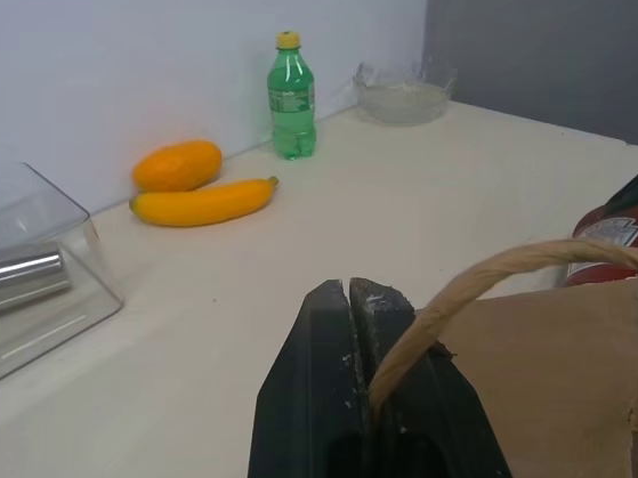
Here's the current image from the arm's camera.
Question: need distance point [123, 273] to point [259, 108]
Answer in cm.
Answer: 34.2 cm

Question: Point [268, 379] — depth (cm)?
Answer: 6.8 cm

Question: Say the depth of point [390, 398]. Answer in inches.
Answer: 2.3 in

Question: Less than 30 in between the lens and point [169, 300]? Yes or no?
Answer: yes

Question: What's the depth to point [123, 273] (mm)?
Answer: 462 mm

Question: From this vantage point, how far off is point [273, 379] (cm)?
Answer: 6.7 cm

